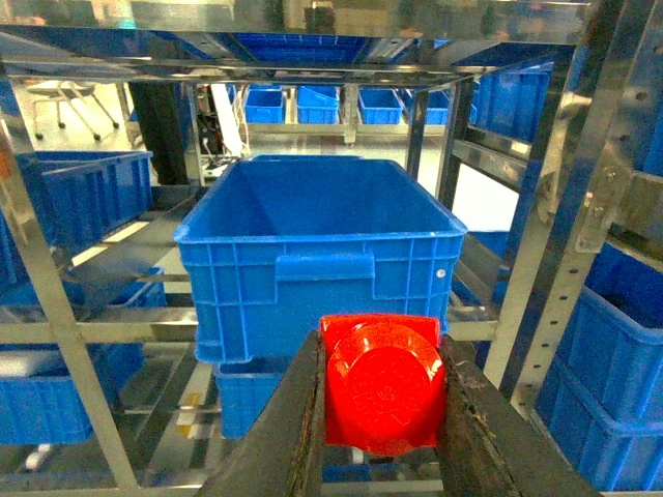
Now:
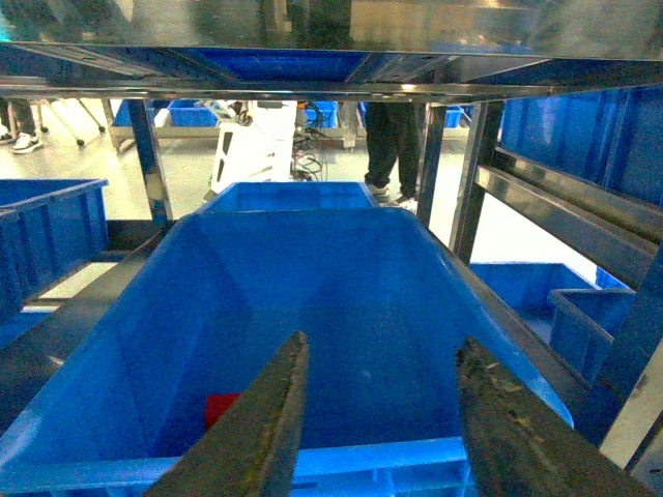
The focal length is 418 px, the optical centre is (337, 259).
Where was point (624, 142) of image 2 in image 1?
hidden
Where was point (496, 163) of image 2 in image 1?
[469, 137]
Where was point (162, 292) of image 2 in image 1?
[226, 201]
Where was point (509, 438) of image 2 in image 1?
on the gripper
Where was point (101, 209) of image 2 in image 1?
[147, 176]
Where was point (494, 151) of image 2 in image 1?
[467, 128]
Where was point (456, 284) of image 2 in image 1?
[420, 190]
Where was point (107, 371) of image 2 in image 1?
[207, 226]
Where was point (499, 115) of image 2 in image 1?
[472, 99]
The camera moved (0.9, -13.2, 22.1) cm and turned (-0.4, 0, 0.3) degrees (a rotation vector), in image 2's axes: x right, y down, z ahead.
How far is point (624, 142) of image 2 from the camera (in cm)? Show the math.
Same point in image 1: hidden, so can't triangulate
Estimated depth ≈ 58.8 cm
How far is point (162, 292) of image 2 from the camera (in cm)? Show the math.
Same point in image 1: (226, 201)
Lens distortion: small
With the camera's turn undone = (226, 201) rotated by (0.4, 0, -0.3) degrees = (226, 199)
Shift in y = 199 − 292 = -93 px
Pixels from centre = 199 − 259 = -60 px
Depth = (focal length × move down − pixels from centre × move ahead) ÷ shift = (418 × (-13.2) − (-60) × 22.1) ÷ (-93) = (-5517.6 − (-1326)) ÷ (-93) = -4191.6 ÷ (-93) = 45.1 cm
